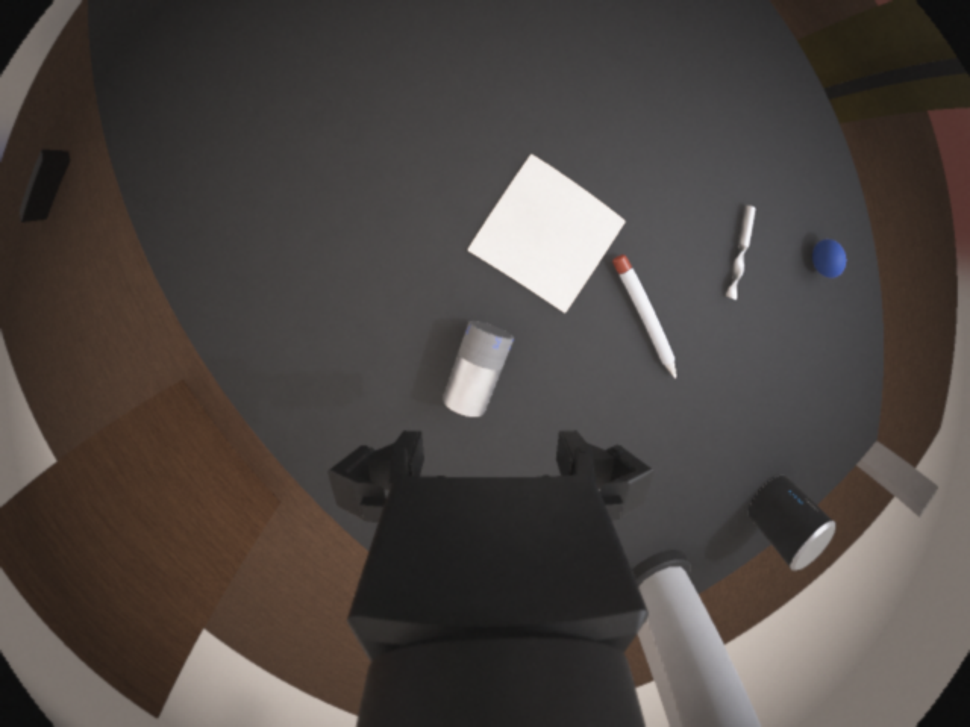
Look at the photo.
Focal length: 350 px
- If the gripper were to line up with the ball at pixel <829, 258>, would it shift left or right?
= right
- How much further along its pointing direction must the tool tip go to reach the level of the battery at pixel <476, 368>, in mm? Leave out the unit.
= 80
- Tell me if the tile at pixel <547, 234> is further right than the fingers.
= yes
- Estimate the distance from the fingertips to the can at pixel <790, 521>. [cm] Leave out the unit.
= 38.1
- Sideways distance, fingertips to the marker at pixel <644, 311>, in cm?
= right by 11.9
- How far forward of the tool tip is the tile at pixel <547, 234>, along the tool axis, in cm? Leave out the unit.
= 11.2
